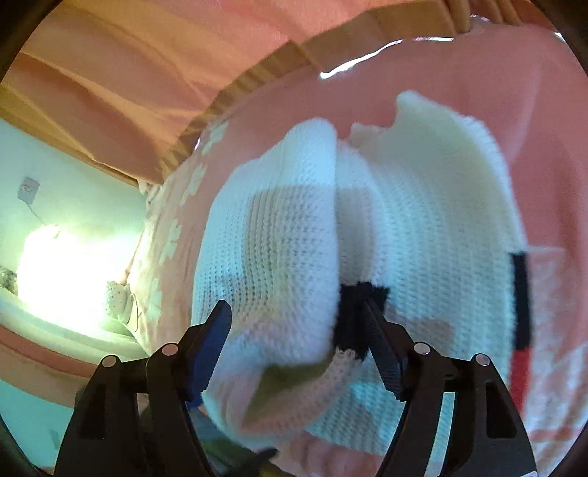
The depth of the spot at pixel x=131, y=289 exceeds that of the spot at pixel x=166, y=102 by 19 cm.
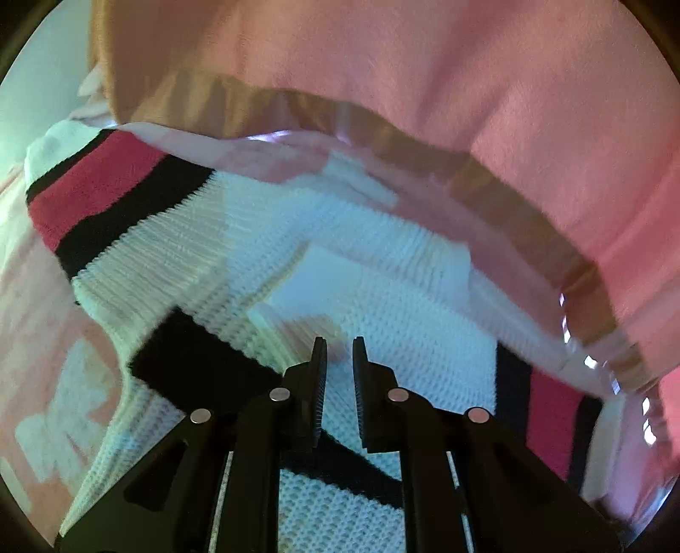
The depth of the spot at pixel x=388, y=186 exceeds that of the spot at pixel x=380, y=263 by 6 cm.
